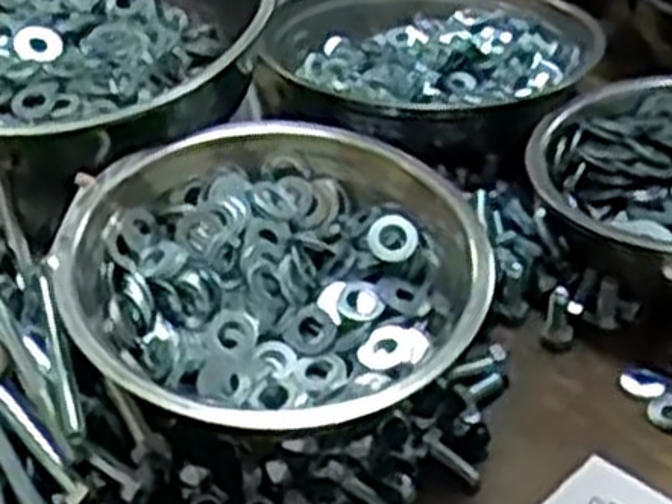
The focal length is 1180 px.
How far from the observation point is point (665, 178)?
0.666 m

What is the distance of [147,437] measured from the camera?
487mm

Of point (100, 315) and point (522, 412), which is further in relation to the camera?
point (522, 412)

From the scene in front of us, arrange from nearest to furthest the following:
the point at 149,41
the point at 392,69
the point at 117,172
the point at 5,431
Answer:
the point at 5,431 < the point at 117,172 < the point at 149,41 < the point at 392,69

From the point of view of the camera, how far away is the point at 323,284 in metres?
0.556

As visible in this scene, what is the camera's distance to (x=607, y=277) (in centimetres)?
61.7

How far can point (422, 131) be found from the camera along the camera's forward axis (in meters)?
0.700

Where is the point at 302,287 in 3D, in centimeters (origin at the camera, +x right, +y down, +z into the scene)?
(-1.6, 1.7, 55.1)

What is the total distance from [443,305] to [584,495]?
0.103m

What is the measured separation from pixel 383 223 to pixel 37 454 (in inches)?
7.51

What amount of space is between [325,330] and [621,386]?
16.3 cm

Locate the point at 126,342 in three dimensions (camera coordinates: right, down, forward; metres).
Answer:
(-0.090, 0.039, 0.508)

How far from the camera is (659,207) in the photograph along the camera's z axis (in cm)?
66.1

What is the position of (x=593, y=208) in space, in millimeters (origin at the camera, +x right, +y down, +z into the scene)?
(140, -24, 649)

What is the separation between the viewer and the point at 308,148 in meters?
0.579

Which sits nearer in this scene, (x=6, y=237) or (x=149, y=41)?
(x=6, y=237)

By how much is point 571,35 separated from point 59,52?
347 mm

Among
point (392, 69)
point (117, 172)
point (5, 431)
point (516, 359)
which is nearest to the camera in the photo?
point (5, 431)

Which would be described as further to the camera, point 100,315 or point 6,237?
point 6,237

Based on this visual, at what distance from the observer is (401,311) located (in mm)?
537

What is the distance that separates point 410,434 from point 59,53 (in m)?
0.285

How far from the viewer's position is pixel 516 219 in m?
0.650

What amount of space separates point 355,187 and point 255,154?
0.174ft
